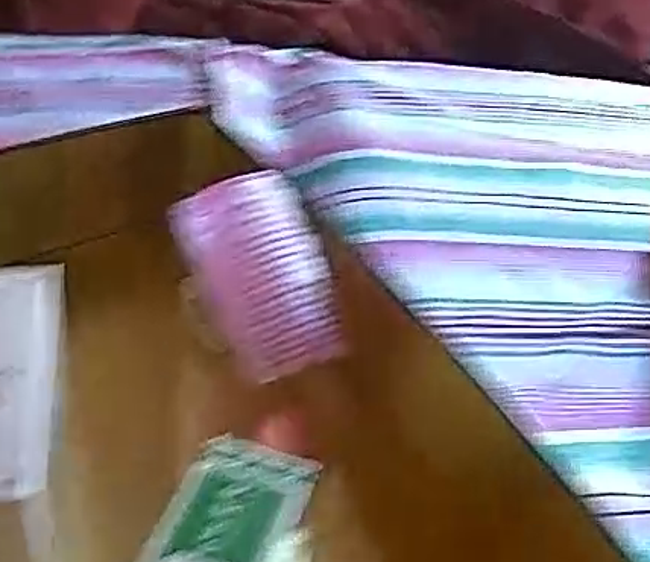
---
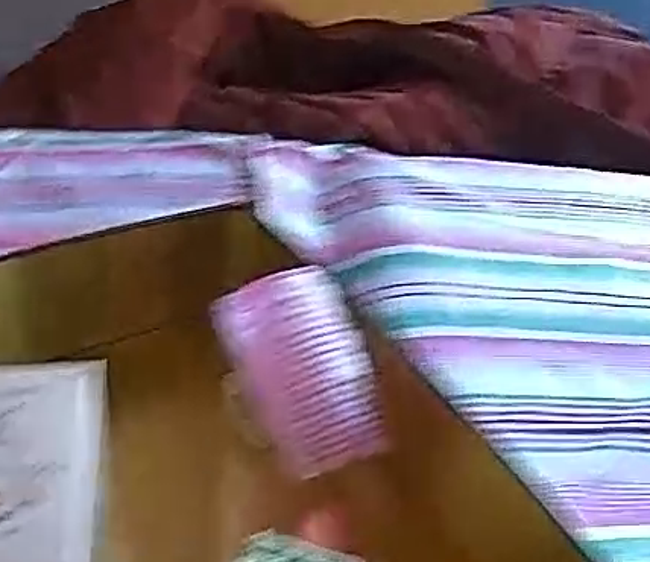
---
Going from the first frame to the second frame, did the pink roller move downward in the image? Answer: Yes.
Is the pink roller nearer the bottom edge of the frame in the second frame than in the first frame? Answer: Yes.
